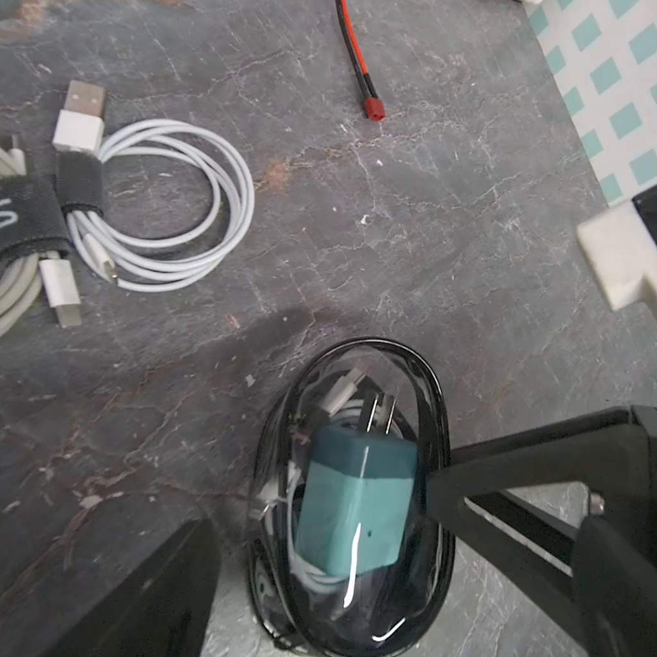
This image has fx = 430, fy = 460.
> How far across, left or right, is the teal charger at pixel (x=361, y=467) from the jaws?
Roughly 1.0 cm left for the teal charger at pixel (x=361, y=467).
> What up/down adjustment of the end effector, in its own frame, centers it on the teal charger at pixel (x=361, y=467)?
The up/down move of the end effector in its own frame that lines it up with the teal charger at pixel (x=361, y=467) is 2.4 cm down.
